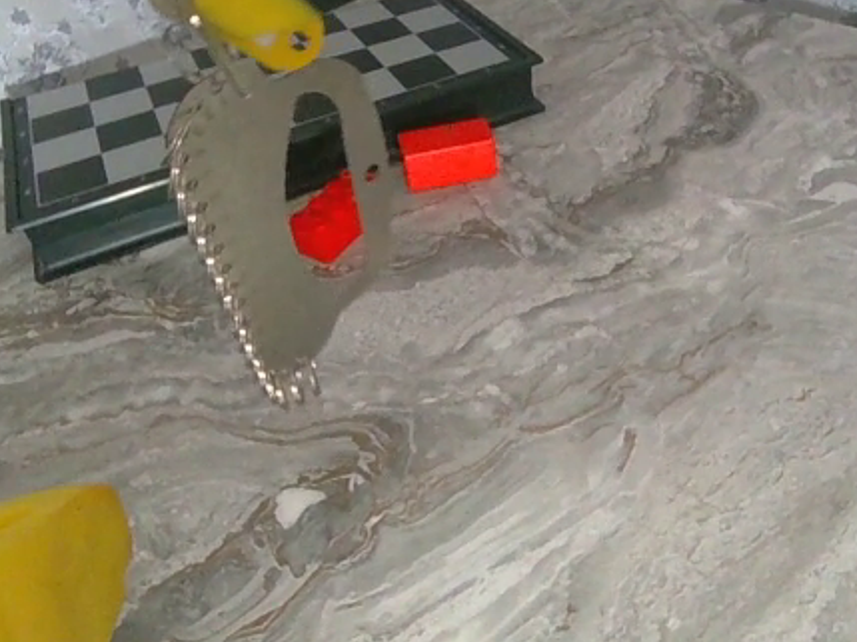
how far left-right is the red blocks at pixel (448, 155) relative to the hand
Roughly is fine.
Answer: 4 centimeters left, more or less.
how far left-right is the keys at pixel (276, 245) relative to the hand
Roughly is fine.
Answer: 8 centimeters left, more or less.
